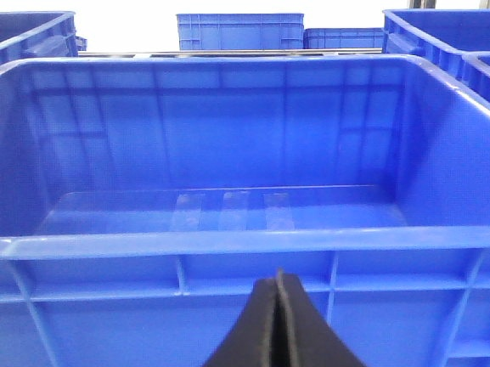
From the end effector fingertips to the empty box @ column 255, row 243 it is 5.4 cm.
